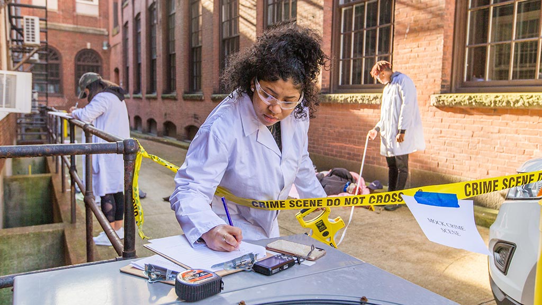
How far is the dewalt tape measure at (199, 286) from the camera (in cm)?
120.7
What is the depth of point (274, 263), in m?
1.418
